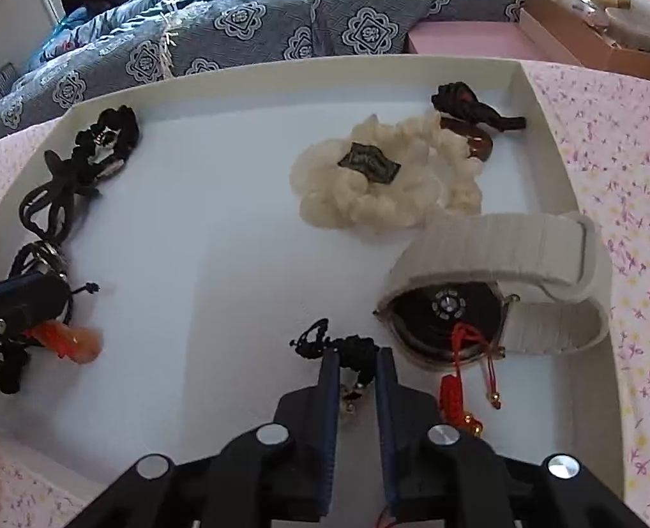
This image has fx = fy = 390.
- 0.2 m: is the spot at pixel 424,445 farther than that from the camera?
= no
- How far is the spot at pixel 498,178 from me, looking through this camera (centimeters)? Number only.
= 17.4
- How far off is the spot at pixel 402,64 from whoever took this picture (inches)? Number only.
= 7.9
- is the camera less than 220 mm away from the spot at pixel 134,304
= yes
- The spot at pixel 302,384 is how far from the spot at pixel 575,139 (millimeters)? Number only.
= 196
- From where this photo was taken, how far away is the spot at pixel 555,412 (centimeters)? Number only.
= 11.2
